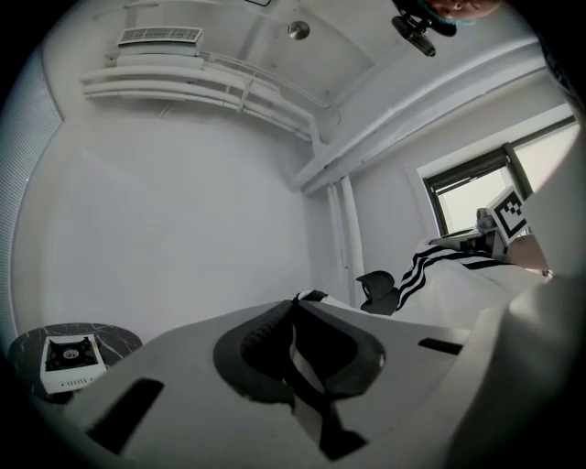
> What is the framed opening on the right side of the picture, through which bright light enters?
It is a window with a dark frame.
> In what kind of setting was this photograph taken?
The photograph was taken indoors, in a room with plain white walls and exposed pipes near the ceiling.
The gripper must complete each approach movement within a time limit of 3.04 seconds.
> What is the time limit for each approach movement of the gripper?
The time limit for each approach movement is 3.04 seconds.
> Depth check: which is nearer the camera, pixel <283, 201> or the point seen at <378, 290>?
The point seen at <378, 290>.
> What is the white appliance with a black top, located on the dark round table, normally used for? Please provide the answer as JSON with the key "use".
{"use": "cooking or heating food"}
